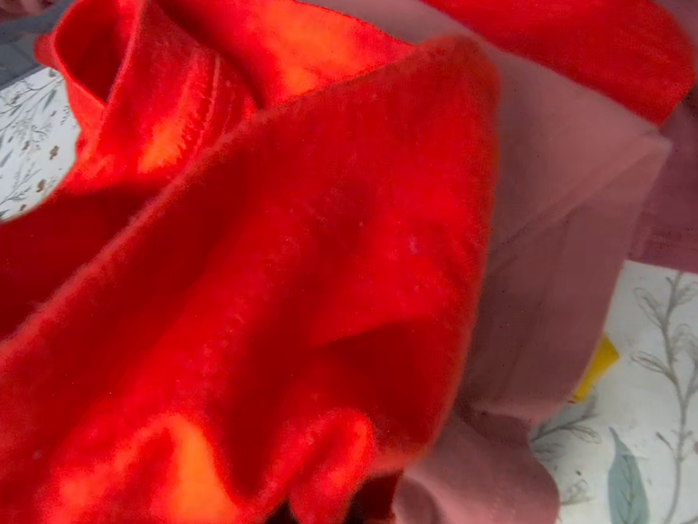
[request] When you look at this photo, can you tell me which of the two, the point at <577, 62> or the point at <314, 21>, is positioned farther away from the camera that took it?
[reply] The point at <577, 62>
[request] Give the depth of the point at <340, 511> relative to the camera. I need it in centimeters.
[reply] Around 7.4 centimeters
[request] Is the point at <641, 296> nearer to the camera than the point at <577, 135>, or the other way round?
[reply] The point at <577, 135>
